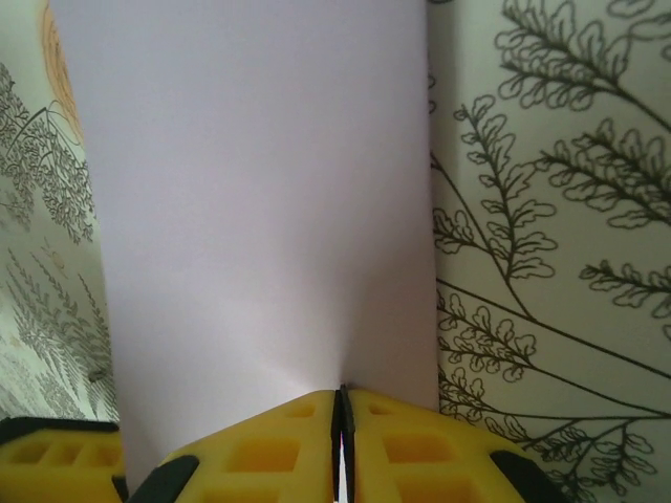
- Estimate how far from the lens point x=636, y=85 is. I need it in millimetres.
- It's roughly 44 millimetres from the lens.
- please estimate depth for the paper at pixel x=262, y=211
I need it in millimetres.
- That's 83 millimetres.
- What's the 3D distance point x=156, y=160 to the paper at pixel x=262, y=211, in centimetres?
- About 3 centimetres, straight-line.
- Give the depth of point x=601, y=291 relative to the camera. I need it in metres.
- 0.05 metres or so.
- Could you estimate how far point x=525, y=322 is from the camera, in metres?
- Maybe 0.06 metres.
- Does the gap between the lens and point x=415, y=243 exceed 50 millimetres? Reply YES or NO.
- YES.
